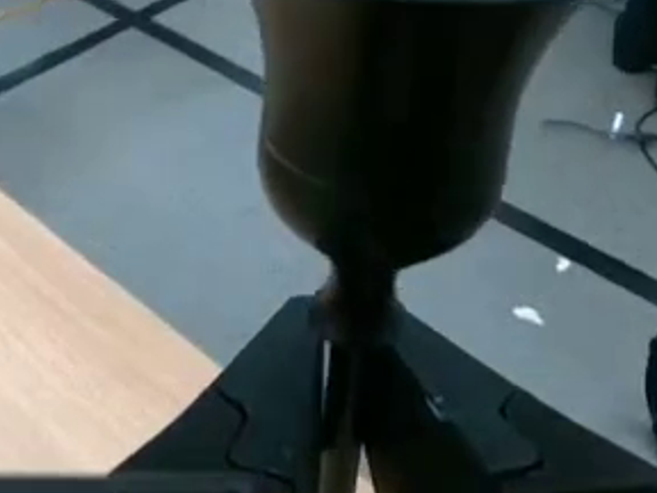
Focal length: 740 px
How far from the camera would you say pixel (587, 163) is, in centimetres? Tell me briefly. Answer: Looks like 177.4 cm.
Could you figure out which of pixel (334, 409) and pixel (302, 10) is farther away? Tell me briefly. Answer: It would be pixel (334, 409).
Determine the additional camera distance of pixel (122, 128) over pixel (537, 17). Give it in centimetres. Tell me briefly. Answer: By about 176.3 cm.
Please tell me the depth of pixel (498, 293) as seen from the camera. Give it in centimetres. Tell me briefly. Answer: Roughly 149.1 cm.
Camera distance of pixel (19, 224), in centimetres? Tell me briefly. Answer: I'd say 26.0 cm.
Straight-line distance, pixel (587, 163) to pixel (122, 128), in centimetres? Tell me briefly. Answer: 113.9 cm or so.
